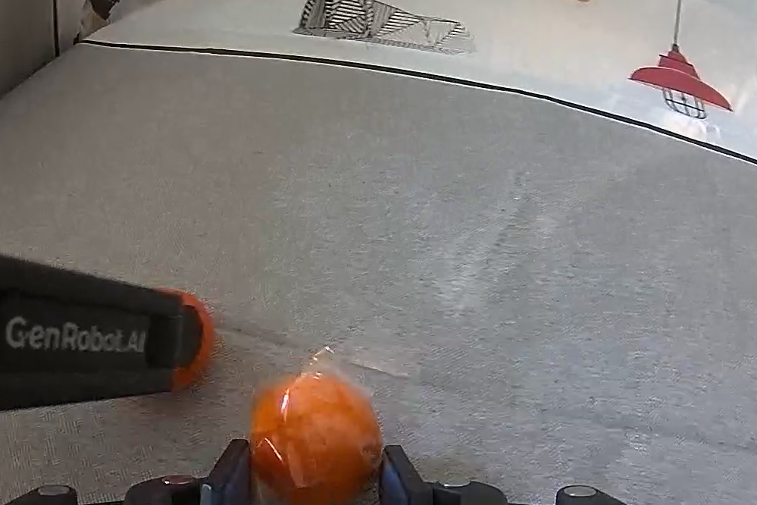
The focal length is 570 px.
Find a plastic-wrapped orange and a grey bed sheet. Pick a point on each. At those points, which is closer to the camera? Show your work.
Plastic-wrapped orange: at (316, 435), depth ≈ 13.3 cm
Grey bed sheet: at (556, 295), depth ≈ 21.9 cm
Compare the depths: 13.3 < 21.9
Closer to the camera: plastic-wrapped orange
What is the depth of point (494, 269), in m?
0.23
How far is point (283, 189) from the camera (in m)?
0.26
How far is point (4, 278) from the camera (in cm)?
6.4
